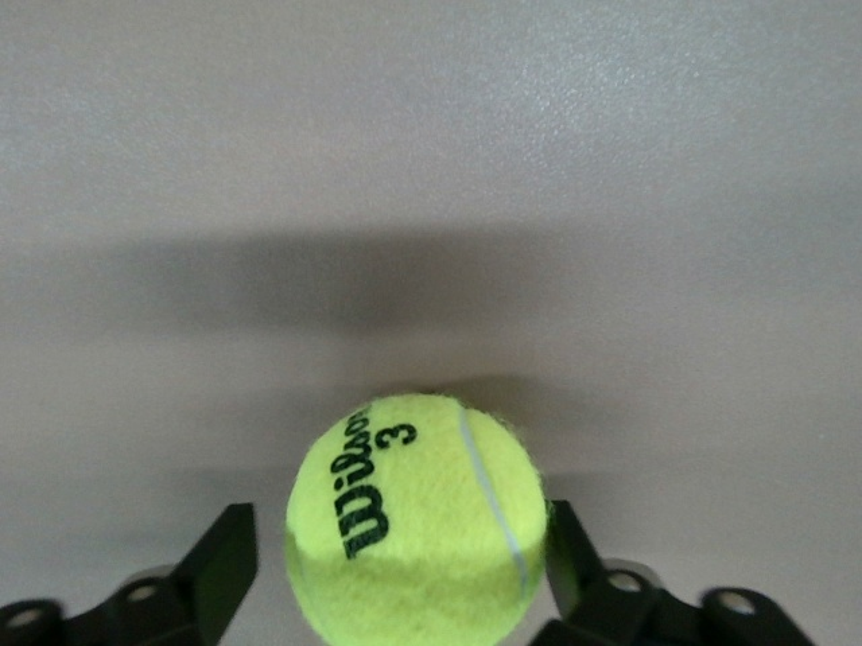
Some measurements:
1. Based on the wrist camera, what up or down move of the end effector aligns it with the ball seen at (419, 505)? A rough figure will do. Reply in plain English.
Moving 3 cm up aligns it.
